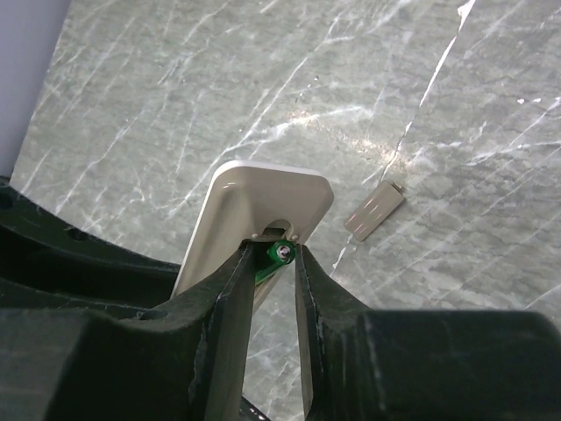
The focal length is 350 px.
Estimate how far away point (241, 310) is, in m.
0.12
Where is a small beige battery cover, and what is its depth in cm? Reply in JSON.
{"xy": [387, 196], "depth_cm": 29.9}
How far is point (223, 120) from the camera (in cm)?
37.7
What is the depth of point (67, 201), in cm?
47.4
